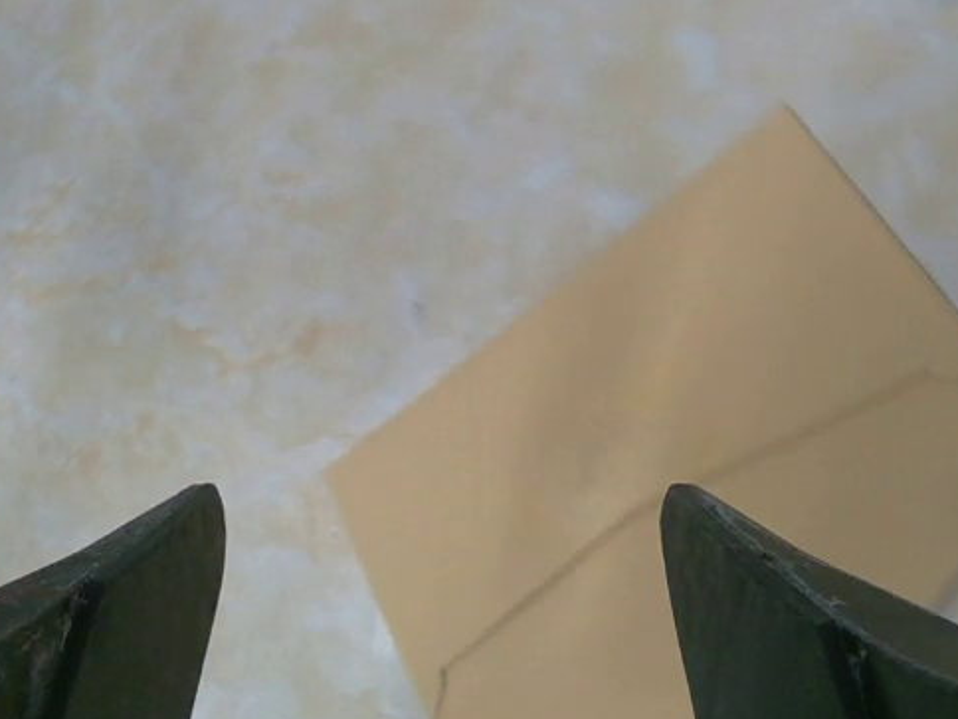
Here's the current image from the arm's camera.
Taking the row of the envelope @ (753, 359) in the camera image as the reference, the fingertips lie below it.
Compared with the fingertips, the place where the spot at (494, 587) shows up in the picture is lower.
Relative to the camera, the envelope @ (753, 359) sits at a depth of 0.265m.
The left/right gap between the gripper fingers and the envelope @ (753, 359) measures 0.093m right.
